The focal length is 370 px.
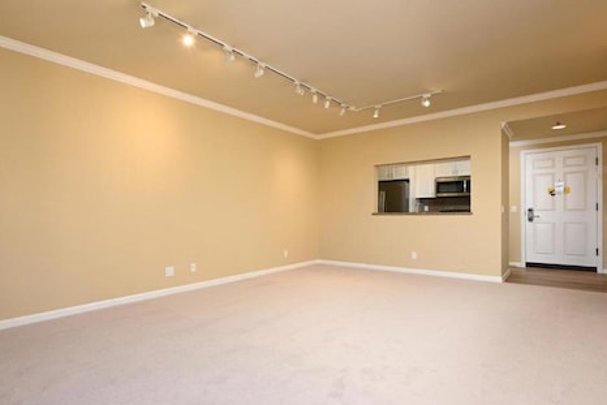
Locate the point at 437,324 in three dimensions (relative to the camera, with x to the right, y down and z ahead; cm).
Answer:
(123, 116, 357)

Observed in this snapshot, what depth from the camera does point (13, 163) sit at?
325cm

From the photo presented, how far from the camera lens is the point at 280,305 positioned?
4.19 meters

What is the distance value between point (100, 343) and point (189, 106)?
3395mm

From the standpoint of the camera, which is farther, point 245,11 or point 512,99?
point 512,99

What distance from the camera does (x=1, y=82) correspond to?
3.21 meters

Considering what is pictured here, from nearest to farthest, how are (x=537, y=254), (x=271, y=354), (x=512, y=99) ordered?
(x=271, y=354), (x=512, y=99), (x=537, y=254)

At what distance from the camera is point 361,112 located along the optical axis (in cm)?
622

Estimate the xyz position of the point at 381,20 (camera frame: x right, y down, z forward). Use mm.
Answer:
(632, -1537, 3384)

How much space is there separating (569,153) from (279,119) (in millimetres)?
5368

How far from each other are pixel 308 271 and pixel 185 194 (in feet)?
9.02

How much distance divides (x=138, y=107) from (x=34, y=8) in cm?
163

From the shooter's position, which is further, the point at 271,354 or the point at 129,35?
the point at 129,35

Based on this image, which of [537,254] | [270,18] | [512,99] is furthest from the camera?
[537,254]

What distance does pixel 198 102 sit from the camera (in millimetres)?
5203

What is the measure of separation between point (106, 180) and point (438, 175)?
6.23 m

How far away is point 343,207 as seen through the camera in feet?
24.5

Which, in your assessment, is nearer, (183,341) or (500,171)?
(183,341)

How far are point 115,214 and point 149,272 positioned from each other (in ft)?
2.79

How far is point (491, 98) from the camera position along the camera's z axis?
574 centimetres

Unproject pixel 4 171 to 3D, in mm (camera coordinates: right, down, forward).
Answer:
(-2797, -296, 3180)

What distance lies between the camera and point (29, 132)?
11.1ft

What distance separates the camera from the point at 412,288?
5.25m
